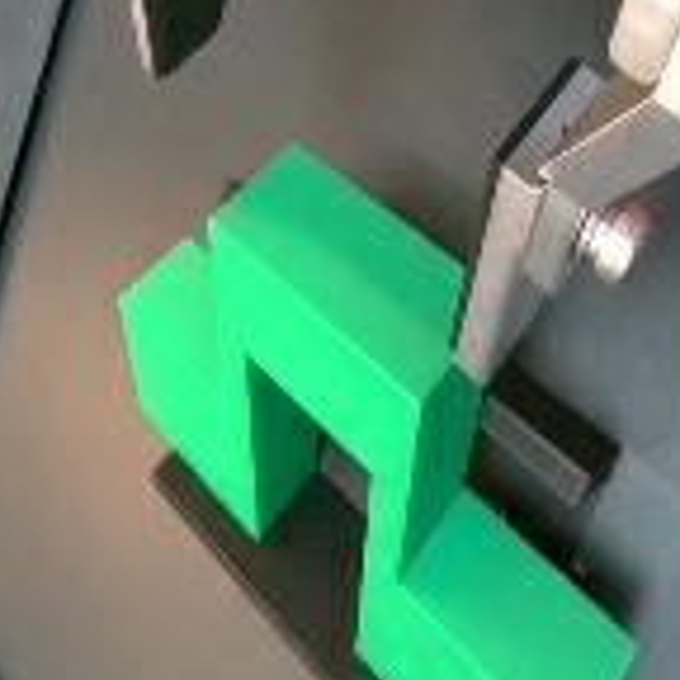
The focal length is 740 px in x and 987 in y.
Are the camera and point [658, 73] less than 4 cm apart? no
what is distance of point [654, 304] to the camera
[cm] 21.2 cm
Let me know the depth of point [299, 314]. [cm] 15.8 cm
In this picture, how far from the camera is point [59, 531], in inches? 12.9 in
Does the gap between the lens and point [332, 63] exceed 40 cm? no
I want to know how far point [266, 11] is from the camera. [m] 0.272 m
